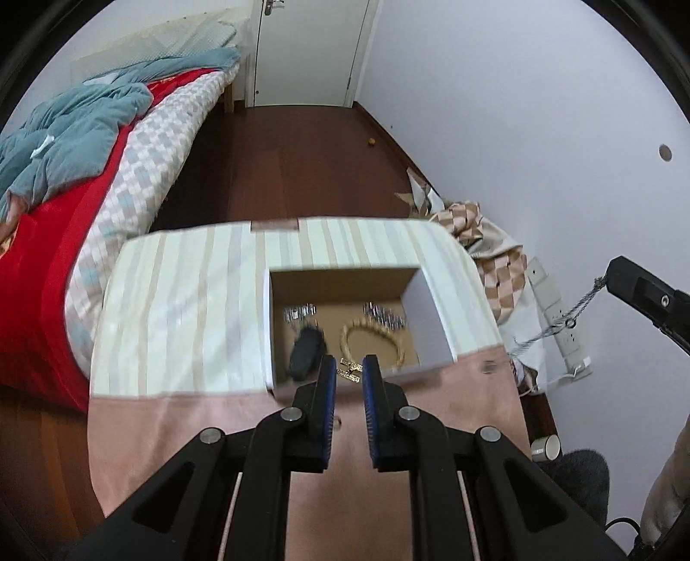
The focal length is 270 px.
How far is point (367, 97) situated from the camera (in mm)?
1684

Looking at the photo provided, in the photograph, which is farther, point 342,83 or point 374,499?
point 342,83

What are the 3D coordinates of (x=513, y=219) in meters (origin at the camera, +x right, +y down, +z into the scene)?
(0.605, -0.267, 0.797)

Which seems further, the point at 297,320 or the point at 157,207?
the point at 157,207

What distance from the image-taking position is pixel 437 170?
116.3cm

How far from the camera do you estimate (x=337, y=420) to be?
0.255 meters

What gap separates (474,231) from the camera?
744mm

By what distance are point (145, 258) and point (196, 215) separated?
0.777 meters

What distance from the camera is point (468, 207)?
75.4 cm

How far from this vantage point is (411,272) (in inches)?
12.06

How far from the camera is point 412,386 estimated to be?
290 millimetres

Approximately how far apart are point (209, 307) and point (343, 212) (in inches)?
35.79

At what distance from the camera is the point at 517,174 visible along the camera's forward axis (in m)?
0.731

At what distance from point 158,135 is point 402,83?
4.698 ft

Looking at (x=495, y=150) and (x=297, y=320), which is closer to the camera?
(x=297, y=320)

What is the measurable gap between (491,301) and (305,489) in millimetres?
705

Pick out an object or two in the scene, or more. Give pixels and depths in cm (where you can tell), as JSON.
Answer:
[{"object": "small gold trinket", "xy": [349, 374]}, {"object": "gold bracelet", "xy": [372, 341]}, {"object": "striped cloth", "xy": [181, 301], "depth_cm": 28.6}, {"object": "checked cloth", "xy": [483, 232]}, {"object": "open white cardboard box", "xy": [436, 301], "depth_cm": 27.4}, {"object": "pink mat", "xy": [173, 427], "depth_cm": 20.6}]

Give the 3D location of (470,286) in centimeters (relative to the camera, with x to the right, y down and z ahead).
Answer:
(19.9, -1.1, 39.3)
